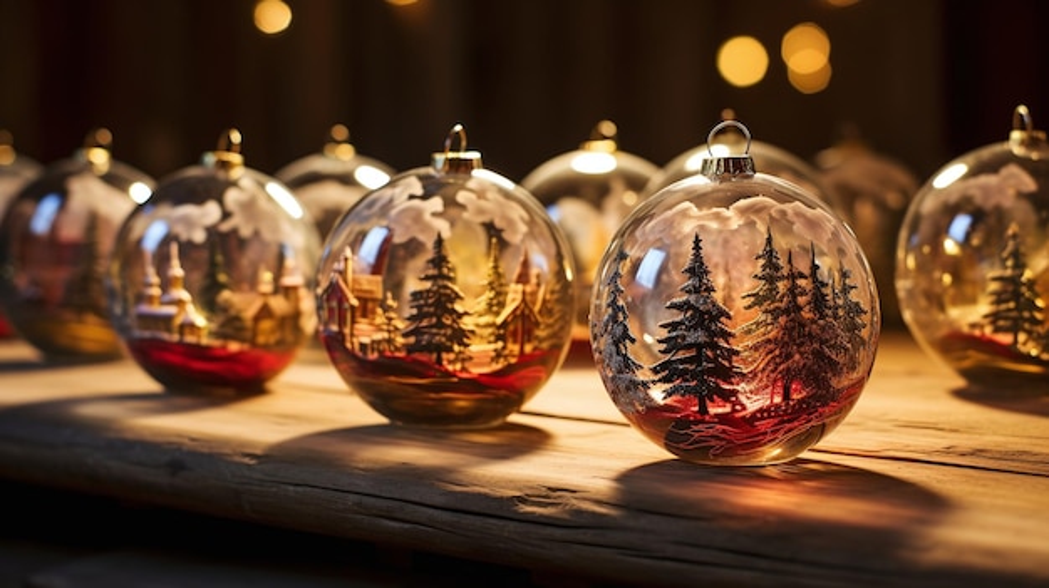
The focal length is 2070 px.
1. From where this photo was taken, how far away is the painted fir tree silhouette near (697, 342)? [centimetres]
56.9 centimetres
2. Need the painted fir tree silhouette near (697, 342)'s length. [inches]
2.0 inches
